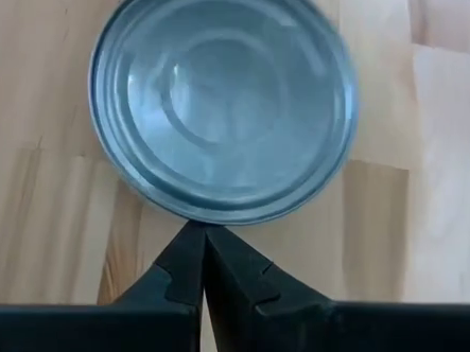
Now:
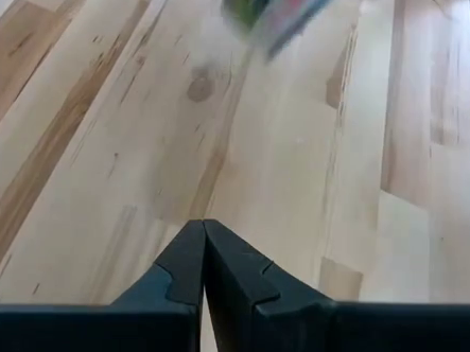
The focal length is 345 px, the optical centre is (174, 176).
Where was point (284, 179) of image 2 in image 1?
hidden
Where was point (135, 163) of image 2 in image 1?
[26, 79]
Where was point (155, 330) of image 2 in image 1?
on the gripper
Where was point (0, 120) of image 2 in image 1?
out of view
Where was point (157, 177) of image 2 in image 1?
[66, 93]
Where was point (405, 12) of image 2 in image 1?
out of view
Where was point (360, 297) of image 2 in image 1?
[409, 205]
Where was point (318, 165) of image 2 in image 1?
hidden
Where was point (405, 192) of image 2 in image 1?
[450, 40]
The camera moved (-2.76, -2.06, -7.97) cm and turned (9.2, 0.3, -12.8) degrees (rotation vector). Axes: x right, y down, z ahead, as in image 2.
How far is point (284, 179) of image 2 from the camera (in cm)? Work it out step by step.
Same point in image 1: hidden, so can't triangulate
Depth ≈ 24.5 cm
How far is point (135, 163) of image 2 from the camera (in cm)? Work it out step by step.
Same point in image 1: (26, 79)
Lens distortion: small
With the camera's turn undone = (26, 79) rotated by (-9.2, -0.3, 12.8) degrees = (48, 107)
Shift in x = 48 - 135 = -87 px
Pixels from centre = 48 - 174 = -126 px
Depth = (focal length × move right - pixels from centre × move ahead) / shift = (345 × (-2.76) - (-126) × (-7.97)) / (-87) = (-952.2 - 1004.22) / (-87) = -1956.42 / (-87) = 22.5 cm
